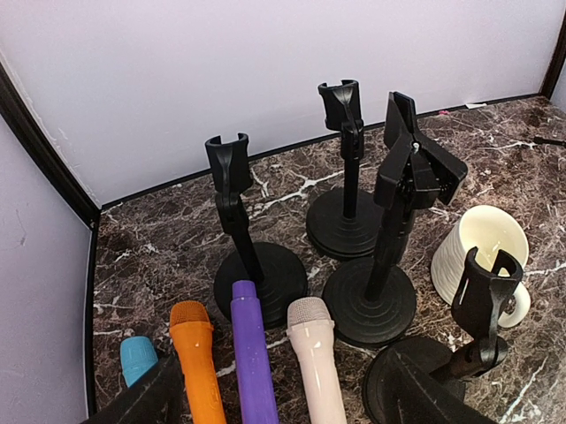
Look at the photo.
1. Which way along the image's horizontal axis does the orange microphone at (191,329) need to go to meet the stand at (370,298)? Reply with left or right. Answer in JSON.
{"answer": "right"}
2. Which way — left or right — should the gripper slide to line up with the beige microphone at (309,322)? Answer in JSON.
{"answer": "right"}
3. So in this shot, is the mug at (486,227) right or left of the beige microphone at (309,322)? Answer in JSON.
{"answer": "right"}
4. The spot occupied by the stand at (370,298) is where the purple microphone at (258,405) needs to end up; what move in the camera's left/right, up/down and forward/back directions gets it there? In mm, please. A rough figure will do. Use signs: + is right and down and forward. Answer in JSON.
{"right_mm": 115, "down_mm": -84, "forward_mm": 66}
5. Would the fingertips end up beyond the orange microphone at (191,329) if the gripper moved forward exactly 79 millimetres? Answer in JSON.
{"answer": false}
